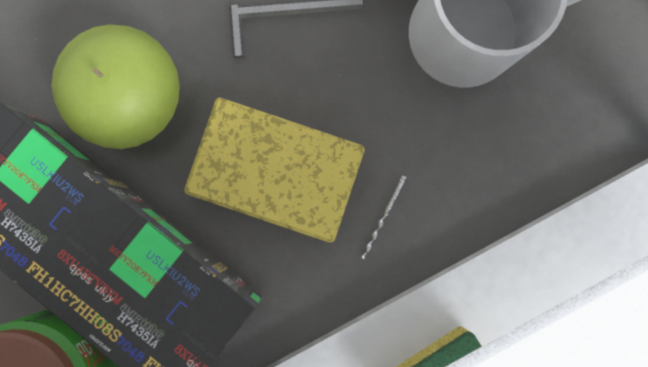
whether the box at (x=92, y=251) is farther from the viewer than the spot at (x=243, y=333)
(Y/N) N
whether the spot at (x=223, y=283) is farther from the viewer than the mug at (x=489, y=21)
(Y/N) N
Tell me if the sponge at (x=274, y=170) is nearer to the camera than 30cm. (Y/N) N
